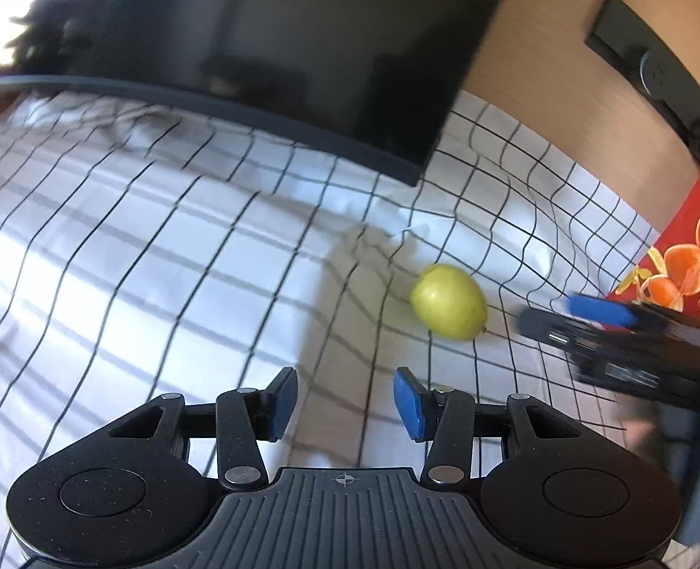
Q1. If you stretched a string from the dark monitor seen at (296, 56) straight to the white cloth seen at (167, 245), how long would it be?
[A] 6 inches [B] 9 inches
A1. A

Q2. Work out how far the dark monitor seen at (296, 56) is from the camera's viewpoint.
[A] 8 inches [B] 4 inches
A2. A

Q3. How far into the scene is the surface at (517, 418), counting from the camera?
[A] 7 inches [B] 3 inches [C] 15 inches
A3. B

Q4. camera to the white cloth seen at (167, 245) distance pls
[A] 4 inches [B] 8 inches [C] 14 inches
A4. B

